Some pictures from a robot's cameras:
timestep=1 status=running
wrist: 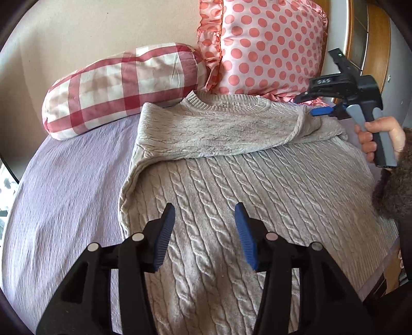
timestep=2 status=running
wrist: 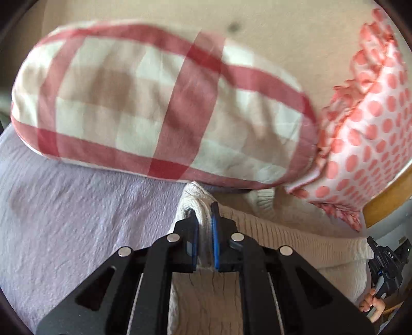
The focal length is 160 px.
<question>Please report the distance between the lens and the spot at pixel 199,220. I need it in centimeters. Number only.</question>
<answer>10.4</answer>
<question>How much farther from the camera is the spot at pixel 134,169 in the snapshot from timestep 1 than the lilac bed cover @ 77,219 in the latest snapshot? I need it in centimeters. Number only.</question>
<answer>7.2</answer>
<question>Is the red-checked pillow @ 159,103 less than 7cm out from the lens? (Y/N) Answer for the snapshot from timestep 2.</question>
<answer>N</answer>
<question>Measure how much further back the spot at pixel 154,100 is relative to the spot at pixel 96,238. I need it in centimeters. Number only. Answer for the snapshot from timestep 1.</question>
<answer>16.5</answer>
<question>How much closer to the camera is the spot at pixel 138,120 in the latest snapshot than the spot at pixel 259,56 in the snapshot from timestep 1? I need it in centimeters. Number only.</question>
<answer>20.0</answer>
